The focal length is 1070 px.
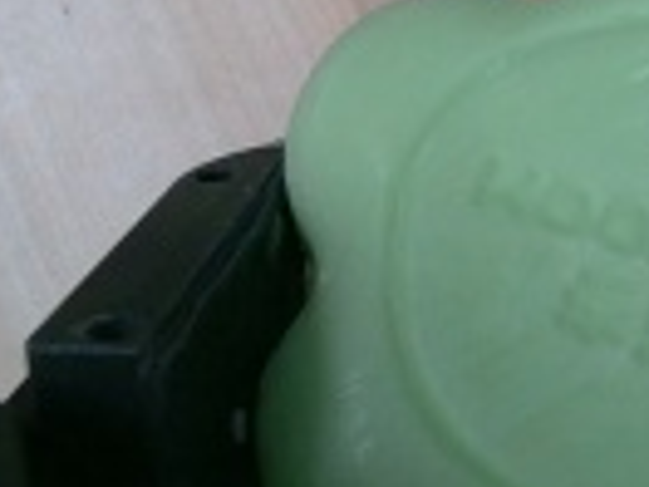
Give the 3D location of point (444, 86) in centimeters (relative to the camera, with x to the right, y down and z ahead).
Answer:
(0.9, -1.1, 7.7)

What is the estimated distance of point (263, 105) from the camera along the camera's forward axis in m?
0.213

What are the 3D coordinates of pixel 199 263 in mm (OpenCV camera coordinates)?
(-8, 1, 77)

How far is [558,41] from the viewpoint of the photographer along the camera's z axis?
73mm

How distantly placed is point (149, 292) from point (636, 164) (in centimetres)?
3.3

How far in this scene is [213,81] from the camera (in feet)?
0.704

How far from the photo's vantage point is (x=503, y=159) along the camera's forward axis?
7.3 centimetres

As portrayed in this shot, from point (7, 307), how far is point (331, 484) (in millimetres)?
157

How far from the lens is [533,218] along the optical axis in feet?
0.235

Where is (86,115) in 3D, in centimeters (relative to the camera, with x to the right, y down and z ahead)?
(-4.5, -2.5, 22.0)

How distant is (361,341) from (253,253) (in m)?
0.011

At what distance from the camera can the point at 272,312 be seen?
0.086 meters

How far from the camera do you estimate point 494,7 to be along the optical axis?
0.080 m

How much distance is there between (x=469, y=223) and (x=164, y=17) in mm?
155

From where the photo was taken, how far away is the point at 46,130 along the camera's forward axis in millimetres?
222

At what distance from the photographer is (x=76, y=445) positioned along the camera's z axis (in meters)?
0.071

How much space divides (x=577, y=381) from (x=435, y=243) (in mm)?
13

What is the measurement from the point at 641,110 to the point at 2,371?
6.99 inches
